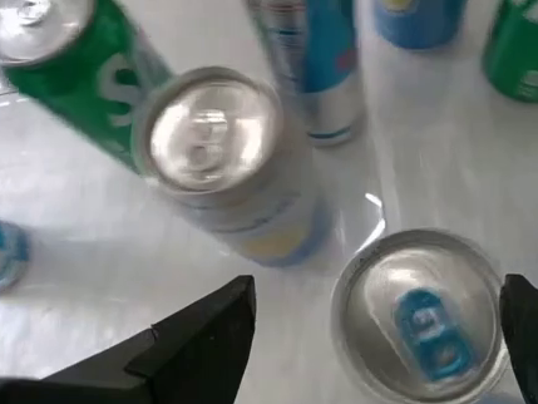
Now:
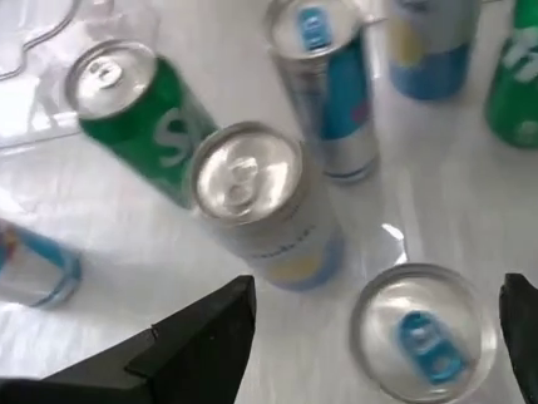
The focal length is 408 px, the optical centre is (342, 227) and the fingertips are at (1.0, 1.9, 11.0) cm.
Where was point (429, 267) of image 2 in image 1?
[436, 234]
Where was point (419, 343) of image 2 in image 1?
[422, 327]
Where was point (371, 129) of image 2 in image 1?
[358, 81]
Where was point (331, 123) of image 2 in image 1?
[312, 71]
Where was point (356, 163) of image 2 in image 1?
[341, 121]
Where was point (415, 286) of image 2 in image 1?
[418, 258]
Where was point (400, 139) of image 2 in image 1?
[388, 96]
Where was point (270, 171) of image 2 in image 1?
[242, 128]
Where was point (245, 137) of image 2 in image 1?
[209, 86]
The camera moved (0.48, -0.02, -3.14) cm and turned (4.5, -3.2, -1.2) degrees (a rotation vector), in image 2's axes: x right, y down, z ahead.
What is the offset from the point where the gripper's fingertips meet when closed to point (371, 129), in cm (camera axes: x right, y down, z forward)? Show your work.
Match in image 1: (358, 81)
Lens distortion: small
Without the rotation = (358, 81) rotated by (-4.5, 3.2, 1.2) degrees = (383, 116)
Parallax in y = 116 - 129 = -13 px
Pixels from centre = 116 - 227 = -111 px
Depth = (focal length * move down - pixels from centre * move ahead) / parallax = (408 * (-0.02) - (-111) * (-3.14)) / (-13) = (-8.16 - 348.54) / (-13) = -356.7 / (-13) = 27.4 cm
Right of the camera = (x - centre x) * depth / focal length = (371 - 342) * 27.4 / 408 = 1.9 cm
Down from the camera = (y - centre y) * depth / focal length = (129 - 227) * 27.4 / 408 = -6.6 cm
From the fingertips = (right, down, depth) - fingertips = (1.9, -6.6, 27.4) - (1.0, 1.9, 11.0) = (0.9, -8.5, 16.4) cm
Would the fingertips close on that exact spot? no
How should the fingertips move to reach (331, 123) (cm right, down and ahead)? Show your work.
Match in image 1: (312, 71)
Lens distortion: small
Without the rotation = (312, 71) rotated by (-4.5, 3.2, 1.2) degrees = (338, 107)
Parallax in y = 107 - 123 = -16 px
Pixels from centre = 107 - 227 = -120 px
Depth = (focal length * move down - pixels from centre * move ahead) / parallax = (408 * (-0.02) - (-120) * (-3.14)) / (-16) = (-8.16 - 376.8) / (-16) = -384.96 / (-16) = 24.1 cm
Right of the camera = (x - centre x) * depth / focal length = (331 - 342) * 24.1 / 408 = -0.6 cm
Down from the camera = (y - centre y) * depth / focal length = (123 - 227) * 24.1 / 408 = -6.1 cm
From the fingertips = (right, down, depth) - fingertips = (-0.6, -6.1, 24.1) - (1.0, 1.9, 11.0) = (-1.6, -8.0, 13.1) cm
Would the fingertips close on that exact spot? no
